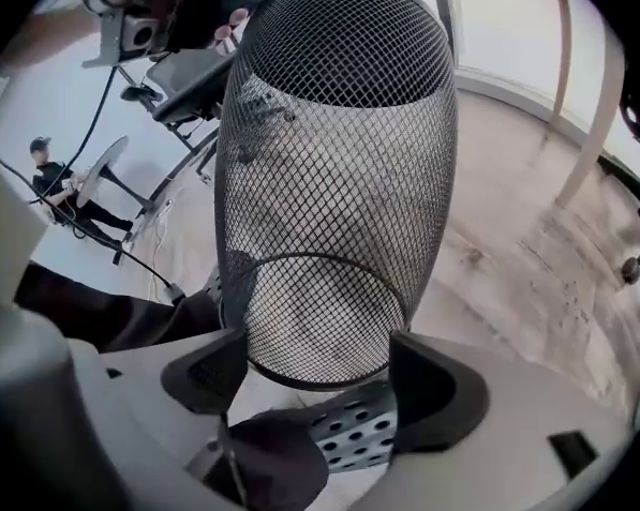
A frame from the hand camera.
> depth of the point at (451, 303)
0.21 m.
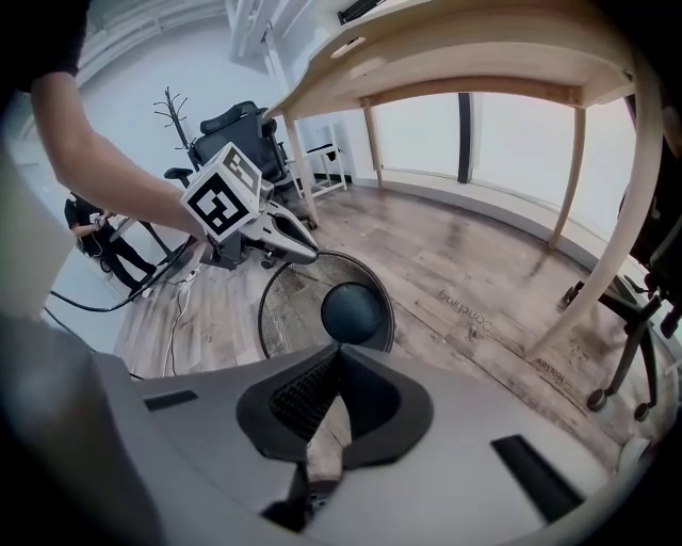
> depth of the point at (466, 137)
0.74 m.
